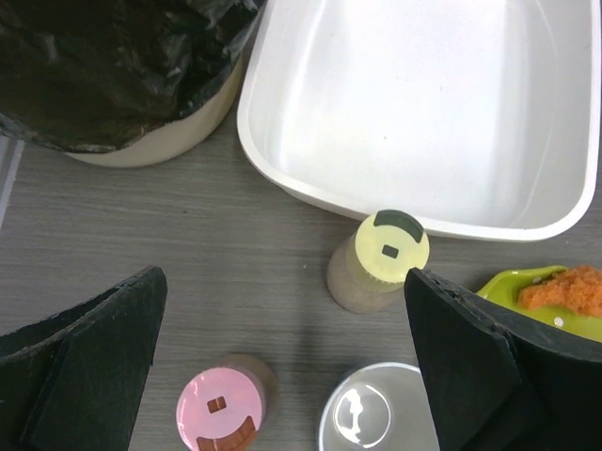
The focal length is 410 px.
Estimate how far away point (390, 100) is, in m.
0.405
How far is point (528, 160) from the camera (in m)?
0.372
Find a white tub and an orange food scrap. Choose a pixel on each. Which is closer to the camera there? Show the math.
White tub: at (419, 107), depth ≈ 40.3 cm
Orange food scrap: at (579, 290), depth ≈ 30.7 cm
Compare the depths: 30.7 < 40.3
Closer to the camera: orange food scrap
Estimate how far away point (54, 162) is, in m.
0.376
